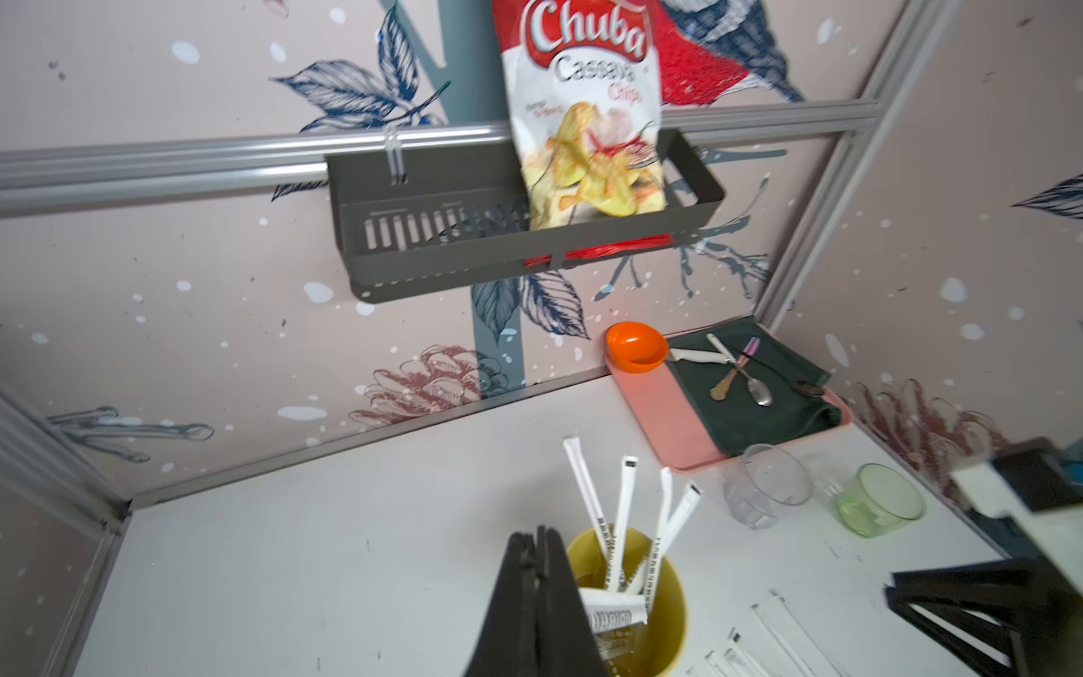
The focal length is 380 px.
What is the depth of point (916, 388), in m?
0.641
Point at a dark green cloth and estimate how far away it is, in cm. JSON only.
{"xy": [739, 424], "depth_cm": 65.7}
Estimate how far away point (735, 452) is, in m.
0.617
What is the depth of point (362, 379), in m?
0.601
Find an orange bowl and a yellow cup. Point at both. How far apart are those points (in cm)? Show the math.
Orange bowl: at (637, 348), depth ≈ 74.5 cm
Yellow cup: at (667, 624), depth ≈ 36.2 cm
Gap in the image plane ≈ 24.1 cm
Depth gap = 74.5 - 36.2 = 38.3 cm
Distance = √(gap in the image plane² + depth gap²) = √(24.1² + 38.3²) = 45.3 cm
